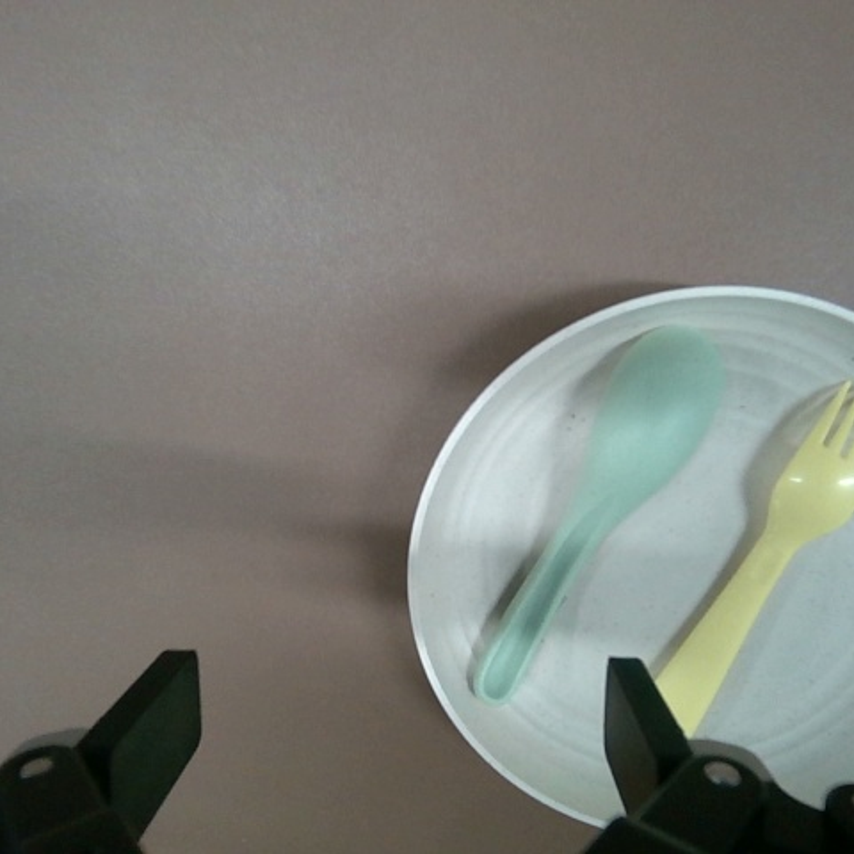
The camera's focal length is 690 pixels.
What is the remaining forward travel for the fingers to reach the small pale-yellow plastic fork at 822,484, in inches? 2.8 in
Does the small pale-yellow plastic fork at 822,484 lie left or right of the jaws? Right
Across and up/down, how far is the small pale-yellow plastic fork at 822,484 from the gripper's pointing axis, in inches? 5.4 in to the right, 1.5 in up
